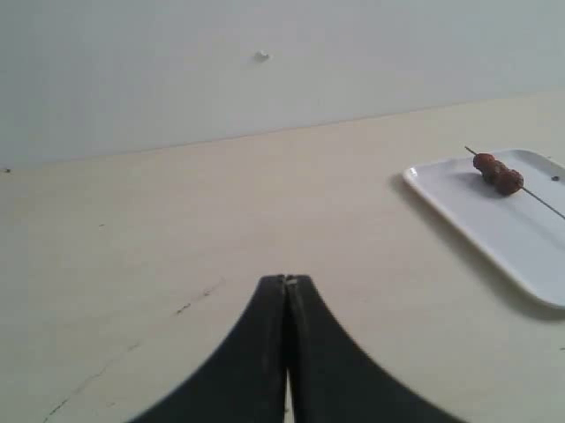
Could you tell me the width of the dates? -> Approx. 0.029 m.
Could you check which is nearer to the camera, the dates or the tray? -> The tray.
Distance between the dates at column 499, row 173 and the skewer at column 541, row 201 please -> Approx. 0.060 m.
